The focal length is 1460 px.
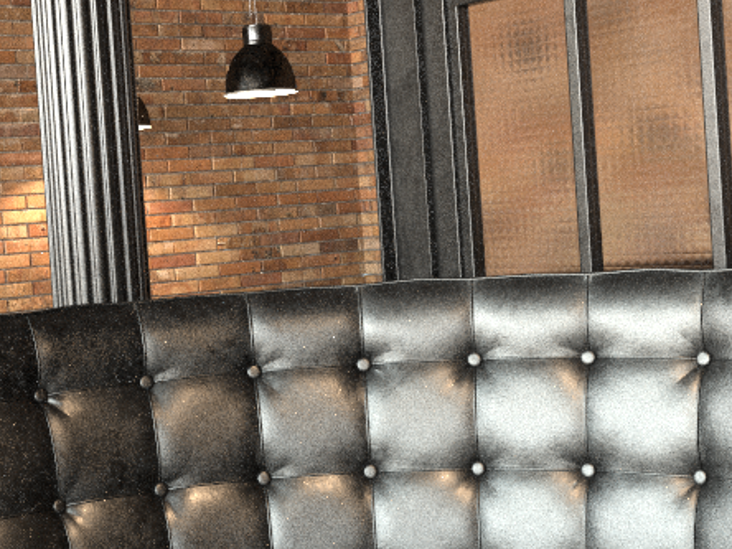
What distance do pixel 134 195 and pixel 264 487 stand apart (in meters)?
0.77

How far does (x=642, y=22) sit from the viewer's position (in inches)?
112

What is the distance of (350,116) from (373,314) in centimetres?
620

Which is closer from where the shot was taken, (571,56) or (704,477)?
(704,477)

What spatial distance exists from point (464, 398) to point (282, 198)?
19.3 ft

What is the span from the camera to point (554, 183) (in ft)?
10.0

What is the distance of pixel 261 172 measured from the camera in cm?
810

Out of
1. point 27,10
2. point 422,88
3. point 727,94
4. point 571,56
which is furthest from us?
point 27,10

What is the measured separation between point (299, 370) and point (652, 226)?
84cm

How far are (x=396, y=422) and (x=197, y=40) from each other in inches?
225

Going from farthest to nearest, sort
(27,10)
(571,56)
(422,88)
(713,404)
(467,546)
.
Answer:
(27,10) → (422,88) → (571,56) → (467,546) → (713,404)

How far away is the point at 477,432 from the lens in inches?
93.3

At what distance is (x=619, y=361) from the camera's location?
2.30m

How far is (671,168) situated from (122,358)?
1.14 meters

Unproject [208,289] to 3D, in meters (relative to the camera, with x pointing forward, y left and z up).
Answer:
(7.86, 0.85, -0.08)

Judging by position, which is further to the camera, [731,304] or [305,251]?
[305,251]

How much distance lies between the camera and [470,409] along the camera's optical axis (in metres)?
2.37

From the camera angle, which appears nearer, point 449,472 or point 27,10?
point 449,472

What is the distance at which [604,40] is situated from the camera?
9.60ft

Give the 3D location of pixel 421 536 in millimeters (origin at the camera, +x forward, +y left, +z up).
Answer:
(2353, -86, -416)

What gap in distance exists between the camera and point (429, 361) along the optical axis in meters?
2.40

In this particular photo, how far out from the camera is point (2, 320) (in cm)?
225

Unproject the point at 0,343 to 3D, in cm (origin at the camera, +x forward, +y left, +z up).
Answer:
(222, 56, -11)
